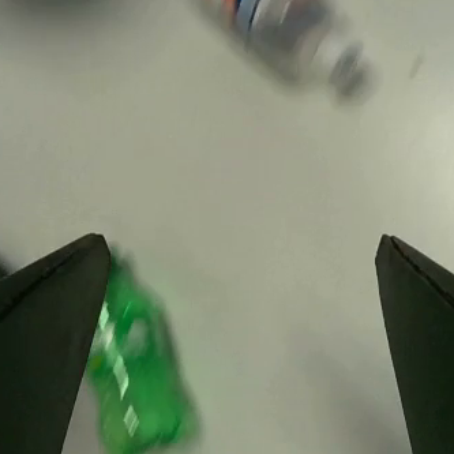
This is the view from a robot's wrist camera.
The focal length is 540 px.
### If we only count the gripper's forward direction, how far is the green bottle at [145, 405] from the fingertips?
Roughly 0.039 metres ahead of the tips.

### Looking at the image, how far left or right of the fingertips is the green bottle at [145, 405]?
0.080 metres left, roughly.

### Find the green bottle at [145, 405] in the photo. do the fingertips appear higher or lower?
The fingertips are higher in the photo.

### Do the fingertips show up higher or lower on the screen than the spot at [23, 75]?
In the photo, the fingertips appear lower than the spot at [23, 75].

